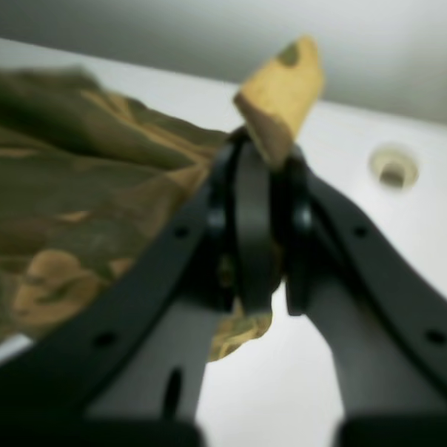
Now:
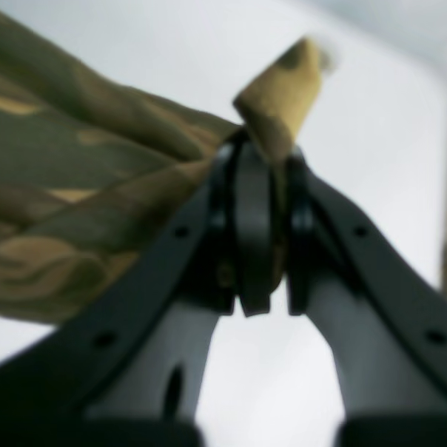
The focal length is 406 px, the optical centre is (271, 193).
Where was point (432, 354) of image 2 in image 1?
on the gripper
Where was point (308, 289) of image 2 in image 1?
on the gripper
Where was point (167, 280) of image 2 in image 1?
on the gripper
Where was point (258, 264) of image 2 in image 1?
on the gripper
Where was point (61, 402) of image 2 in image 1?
on the gripper
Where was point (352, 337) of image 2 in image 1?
on the gripper
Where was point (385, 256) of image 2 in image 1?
on the gripper
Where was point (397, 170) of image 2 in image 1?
out of view
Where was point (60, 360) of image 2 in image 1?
on the gripper
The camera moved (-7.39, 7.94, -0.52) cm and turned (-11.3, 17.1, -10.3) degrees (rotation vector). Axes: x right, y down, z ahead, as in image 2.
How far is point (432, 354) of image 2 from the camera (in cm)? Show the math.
Match in image 1: it moves with the camera, so can't triangulate
Depth by eye ~ 5.5 cm
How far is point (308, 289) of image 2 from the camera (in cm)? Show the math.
Match in image 1: it moves with the camera, so can't triangulate
Depth by eye ~ 10.1 cm
